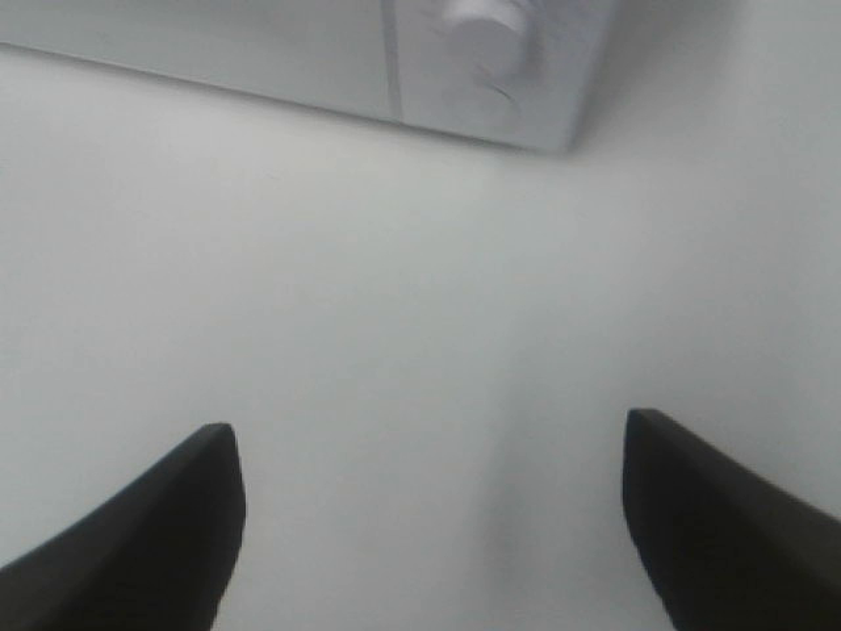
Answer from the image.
To come in line with the gripper, should the microwave at (497, 71) be moved right or left in this photo?
=> Left
Should the gripper move to the right or to the left in order to line up with the round button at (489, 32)?
=> Right
